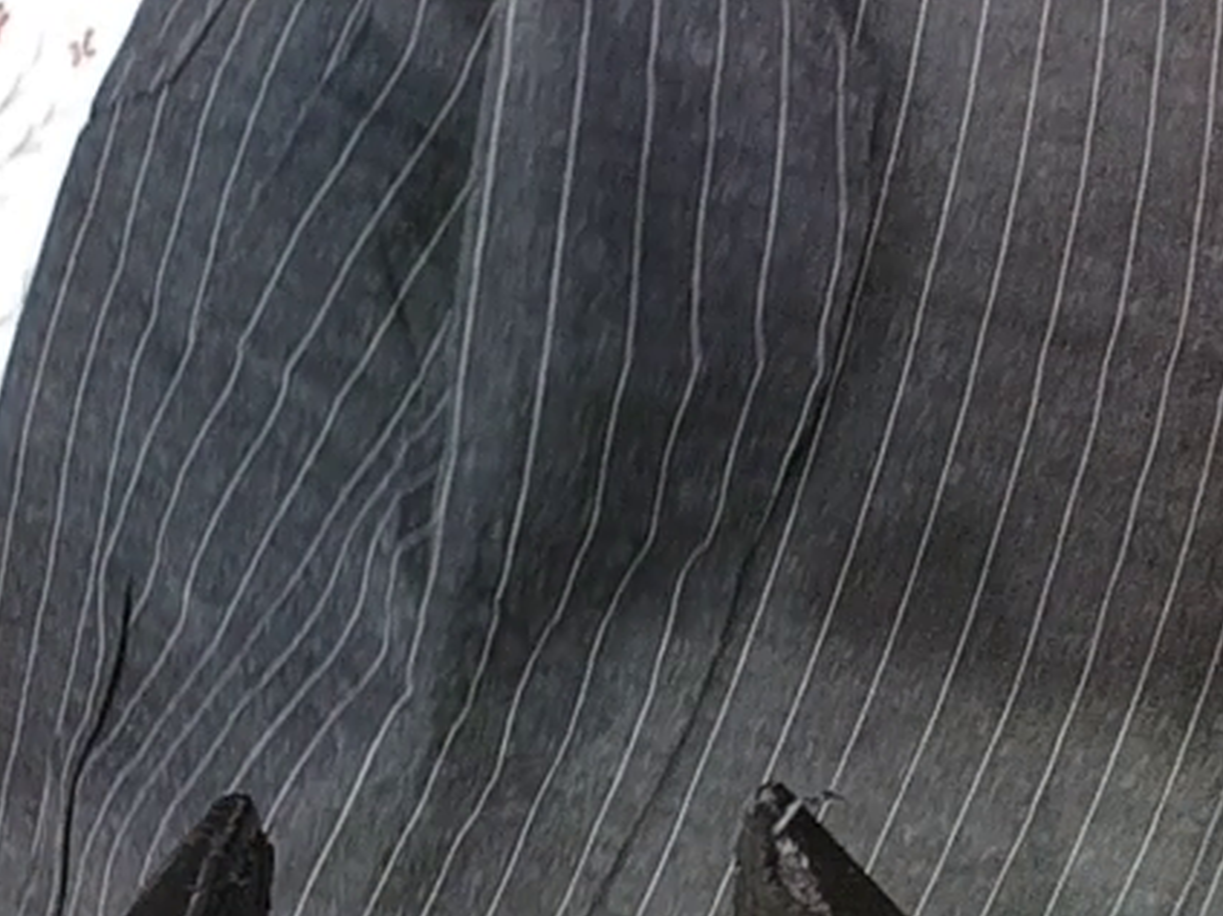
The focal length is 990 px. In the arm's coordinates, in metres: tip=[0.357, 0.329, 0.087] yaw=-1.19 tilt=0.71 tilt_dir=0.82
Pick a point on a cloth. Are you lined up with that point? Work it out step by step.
Cloth: at (724, 267)
Going straight down, the gripper lands at: (646, 707)
Offset right in the picture ≈ 0.020 m
Offset up in the picture ≈ 0.073 m
Picture right, in the arm's axes = (cos(yaw), sin(yaw)) = (cos(-1.19), sin(-1.19)) = (0.372, -0.928)
Picture up, in the arm's axes = (-sin(yaw), cos(yaw)) = (0.928, 0.372)
Move = offset right * picture right + offset up * picture up = 0.020 * (0.372, -0.928) + 0.073 * (0.928, 0.372) = (0.075, 0.009) m
Goal = tip + move = (0.357, 0.329) + (0.075, 0.009) = (0.432, 0.338) m
Distance to move = sqrt(0.075^2 + 0.009^2) = 0.076 m
Lined up (within 0.02 m)? 0.076 >= 0.02, so no
